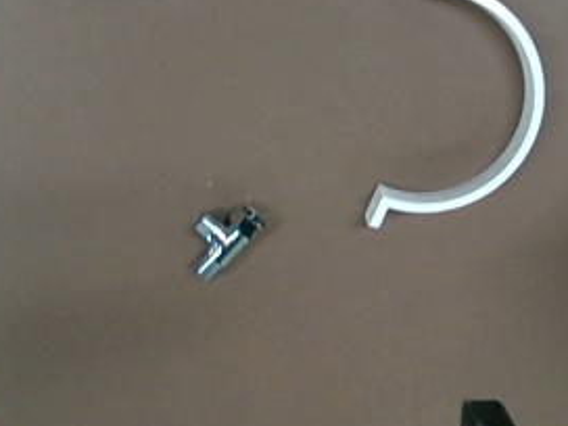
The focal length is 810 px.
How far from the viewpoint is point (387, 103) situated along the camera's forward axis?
564 mm

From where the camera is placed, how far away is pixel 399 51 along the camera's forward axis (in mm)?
554

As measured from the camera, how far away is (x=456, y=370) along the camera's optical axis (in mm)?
614

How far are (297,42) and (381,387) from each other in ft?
0.858

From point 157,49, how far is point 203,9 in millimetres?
43

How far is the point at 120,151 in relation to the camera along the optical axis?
0.576m

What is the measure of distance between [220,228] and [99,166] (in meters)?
0.098

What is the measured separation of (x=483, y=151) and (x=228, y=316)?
0.719 ft

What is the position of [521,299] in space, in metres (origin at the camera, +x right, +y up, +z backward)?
(0.172, -0.061, -0.599)

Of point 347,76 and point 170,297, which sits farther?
point 170,297

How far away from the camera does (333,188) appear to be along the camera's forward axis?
58.0 centimetres

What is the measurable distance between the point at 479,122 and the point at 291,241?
0.158 m

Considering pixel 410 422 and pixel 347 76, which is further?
pixel 410 422

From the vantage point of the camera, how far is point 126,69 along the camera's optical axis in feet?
1.839

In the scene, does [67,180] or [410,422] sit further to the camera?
[410,422]

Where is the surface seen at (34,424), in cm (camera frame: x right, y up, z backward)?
(-18.9, -15.8, -63.1)

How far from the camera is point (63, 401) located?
0.626m

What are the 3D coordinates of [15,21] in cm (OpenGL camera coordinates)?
(-18.8, 13.4, -55.3)

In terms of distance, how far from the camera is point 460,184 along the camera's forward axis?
57.6 cm

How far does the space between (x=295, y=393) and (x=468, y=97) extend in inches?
9.94

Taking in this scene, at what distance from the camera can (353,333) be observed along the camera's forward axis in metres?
0.608
